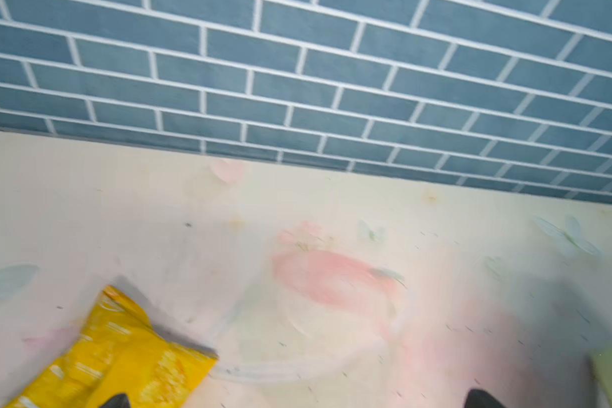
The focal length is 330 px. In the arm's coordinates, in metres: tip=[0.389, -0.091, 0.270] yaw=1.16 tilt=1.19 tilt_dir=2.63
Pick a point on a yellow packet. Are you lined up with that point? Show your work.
Yellow packet: pixel (120, 357)
Spot straight below the gripper: below the picture
Error right in the picture ≈ -0.098 m
Error up in the picture ≈ 0.079 m
Picture right, in the arm's axes = (cos(yaw), sin(yaw)) = (cos(1.16), sin(1.16)) = (0.399, 0.917)
Picture up, in the arm's axes = (-sin(yaw), cos(yaw)) = (-0.917, 0.399)
Move = error right × picture right + error up × picture up = -0.098 × (0.399, 0.917) + 0.079 × (-0.917, 0.399) = (-0.112, -0.058) m
Goal = tip + move = (0.389, -0.091) + (-0.112, -0.058) = (0.277, -0.149) m
Length of the move = √((-0.112)² + (-0.058)²) = 0.126 m
Lined up (within 0.02 m)? 0.126 ≥ 0.02, so no
